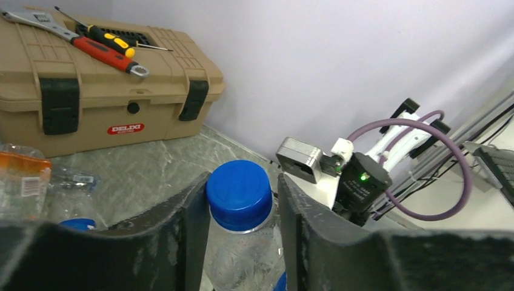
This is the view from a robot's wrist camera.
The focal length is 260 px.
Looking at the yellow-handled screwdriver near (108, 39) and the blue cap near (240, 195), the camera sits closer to the blue cap.
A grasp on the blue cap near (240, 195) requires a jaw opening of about 2.9 cm.
